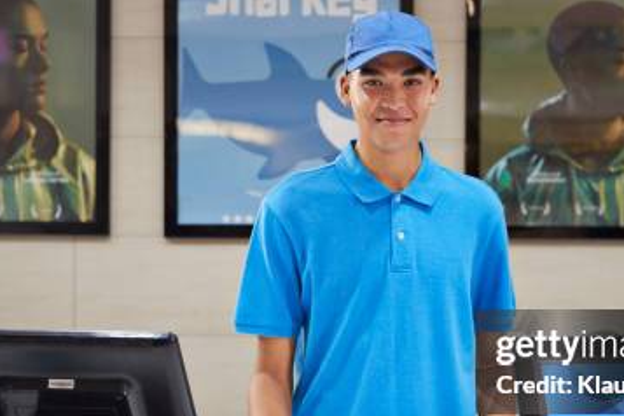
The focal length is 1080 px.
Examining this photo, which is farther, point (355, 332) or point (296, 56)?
point (296, 56)

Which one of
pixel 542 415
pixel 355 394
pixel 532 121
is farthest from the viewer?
pixel 532 121

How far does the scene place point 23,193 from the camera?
11.7 ft

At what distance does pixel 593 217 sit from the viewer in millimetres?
3484

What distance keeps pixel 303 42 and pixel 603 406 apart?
2165mm

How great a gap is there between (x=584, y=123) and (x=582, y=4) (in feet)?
1.26

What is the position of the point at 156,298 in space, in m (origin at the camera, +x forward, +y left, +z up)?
(3.56, 0.51, -0.29)

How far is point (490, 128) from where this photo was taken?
348 centimetres

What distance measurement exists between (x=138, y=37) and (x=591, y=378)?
2338 mm

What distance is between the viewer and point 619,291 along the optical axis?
3.49 meters

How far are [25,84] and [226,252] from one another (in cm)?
84

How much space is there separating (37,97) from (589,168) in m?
1.80

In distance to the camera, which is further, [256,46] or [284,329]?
[256,46]

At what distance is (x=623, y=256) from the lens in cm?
350

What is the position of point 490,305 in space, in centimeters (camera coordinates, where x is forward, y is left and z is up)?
(233, -39, -21)

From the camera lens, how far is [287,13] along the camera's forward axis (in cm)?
352

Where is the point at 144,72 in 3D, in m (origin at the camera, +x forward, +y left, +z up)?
(3.55, 0.54, 0.44)

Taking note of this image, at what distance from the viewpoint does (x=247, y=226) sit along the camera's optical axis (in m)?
3.53

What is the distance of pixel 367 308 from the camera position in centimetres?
221

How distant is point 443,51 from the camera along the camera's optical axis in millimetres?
3502

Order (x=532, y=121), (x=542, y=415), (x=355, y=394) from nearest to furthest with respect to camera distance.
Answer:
(x=542, y=415)
(x=355, y=394)
(x=532, y=121)

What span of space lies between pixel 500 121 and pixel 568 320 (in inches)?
26.6

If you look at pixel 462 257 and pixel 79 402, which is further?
pixel 462 257
